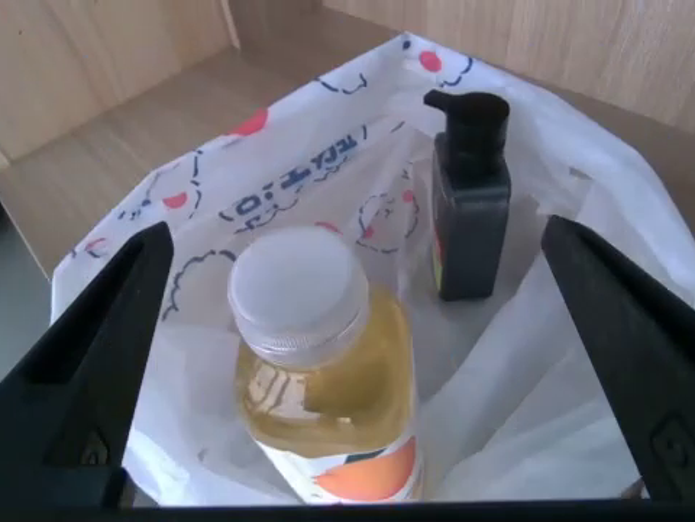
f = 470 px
distance from camera to the surface at x=495, y=108: 24.8 cm.
viewer distance to the surface at x=571, y=408: 24.5 cm.
farther from lens, the surface at x=34, y=29 or the surface at x=283, y=55: The surface at x=283, y=55.
the surface at x=598, y=83 z-depth: 45.6 cm.
depth to the surface at x=500, y=180: 26.0 cm.
